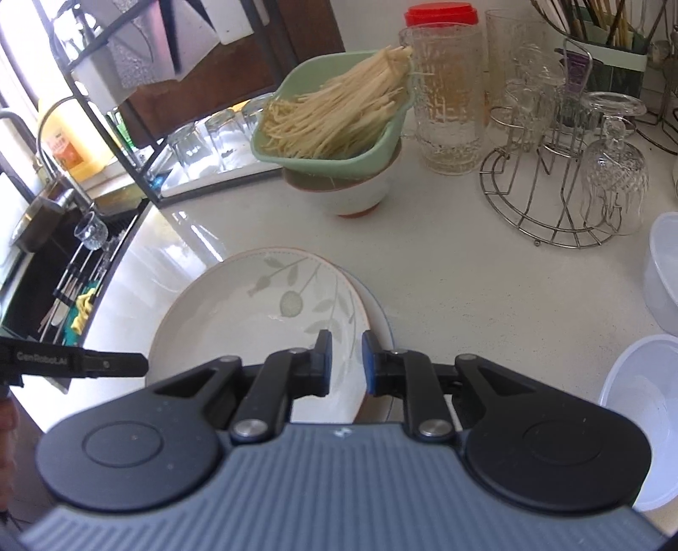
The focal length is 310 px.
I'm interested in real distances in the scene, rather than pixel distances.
measured distance the point at <334, 454> to the point at <503, 343> ... 20.3 cm
measured distance the point at <195, 121> to the point at <215, 330> ... 37.5 cm
measured distance the point at <537, 209> to the point at <414, 288> ... 15.4 cm
the point at <334, 454> depth value ... 4.8 cm
depth reading for the point at <414, 288> ... 25.6 cm
the point at <537, 209> z-depth ... 26.6 cm
camera depth of the point at <503, 343> ... 20.6 cm
